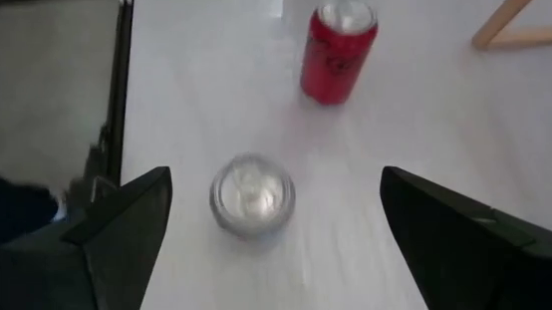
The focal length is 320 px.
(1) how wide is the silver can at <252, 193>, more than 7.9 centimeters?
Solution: no
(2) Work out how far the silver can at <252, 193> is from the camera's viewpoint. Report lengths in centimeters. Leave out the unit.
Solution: 23.7
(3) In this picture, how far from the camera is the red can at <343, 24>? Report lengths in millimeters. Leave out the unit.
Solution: 294
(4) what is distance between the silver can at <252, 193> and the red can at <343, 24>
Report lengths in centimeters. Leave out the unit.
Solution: 17.6
